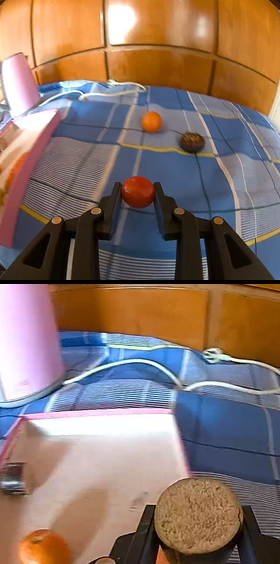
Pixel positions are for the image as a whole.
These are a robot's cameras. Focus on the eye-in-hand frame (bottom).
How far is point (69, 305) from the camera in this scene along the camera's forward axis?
1.739ft

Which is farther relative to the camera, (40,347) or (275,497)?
(40,347)

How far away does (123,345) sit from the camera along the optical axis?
53.0 centimetres

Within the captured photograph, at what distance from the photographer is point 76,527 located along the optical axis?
0.22m

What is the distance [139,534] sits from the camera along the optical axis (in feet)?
0.31

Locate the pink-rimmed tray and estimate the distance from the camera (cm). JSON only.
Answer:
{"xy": [92, 416], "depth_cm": 31.7}

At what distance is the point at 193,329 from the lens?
1.670 ft

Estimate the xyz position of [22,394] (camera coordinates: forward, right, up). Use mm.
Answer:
(388, -182, 46)

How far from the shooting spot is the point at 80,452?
0.30 m

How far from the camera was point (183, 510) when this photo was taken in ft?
0.32

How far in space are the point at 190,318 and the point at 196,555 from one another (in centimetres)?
48.9

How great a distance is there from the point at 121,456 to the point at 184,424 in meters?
0.10

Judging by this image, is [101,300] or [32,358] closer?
[32,358]

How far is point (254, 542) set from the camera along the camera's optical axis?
0.08 meters

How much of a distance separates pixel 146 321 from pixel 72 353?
0.16m

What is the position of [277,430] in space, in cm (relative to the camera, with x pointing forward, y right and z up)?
(32.7, 18.0, -0.7)

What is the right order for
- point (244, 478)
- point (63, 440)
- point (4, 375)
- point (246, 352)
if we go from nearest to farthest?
point (244, 478) < point (63, 440) < point (4, 375) < point (246, 352)

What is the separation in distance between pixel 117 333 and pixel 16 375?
0.25 meters
